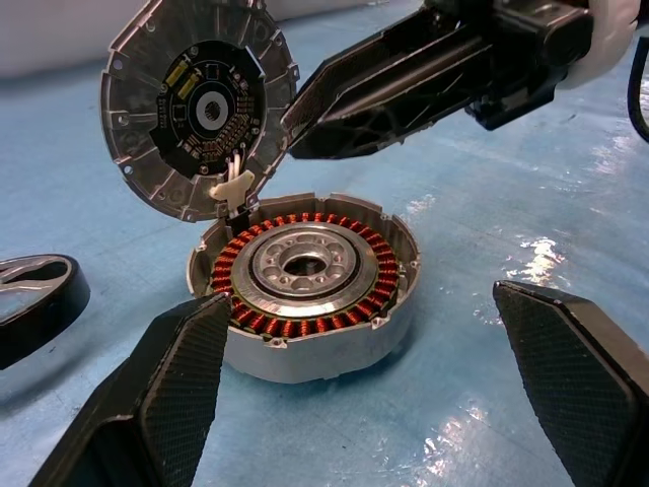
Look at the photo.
Work out how far the surface at [544, 242] is from the camera's viewpoint. (Unit: inches) No need to be exact. Don't use digits.
eight inches
Work out how far the surface at [152, 268] is from the camera's viewpoint. (Unit: inches) No need to be exact. Don't use digits.
eight inches
Work out how far the surface at [276, 401] is from the camera's viewpoint. (Unit: inches) No need to be exact. Don't use digits.
six inches
Work out how far the surface at [347, 83] is from the camera's viewpoint. (Unit: inches) No need to be exact. Don't use digits.
five inches
Work out how far the surface at [519, 285] is from the camera's viewpoint. (Unit: inches) No need to be exact. Don't use digits.
four inches
